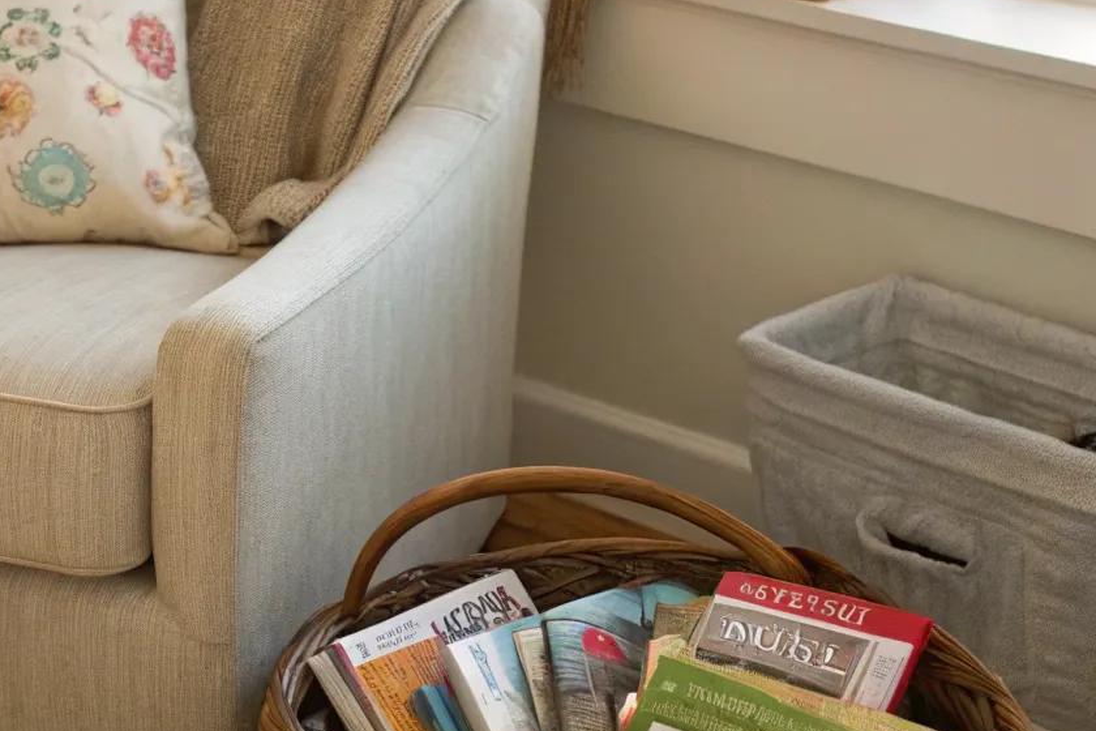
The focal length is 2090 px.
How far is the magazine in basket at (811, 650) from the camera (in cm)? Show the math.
Edges: (707, 606), (914, 669)
Physical size ~ 15.7 cm
Size in pixels = sqrt((914 - 707)**2 + (669 - 606)**2) = 216 px
Depth = focal length * physical size / size in pixels = 2090 * 15.7 / 216 = 151.9 cm
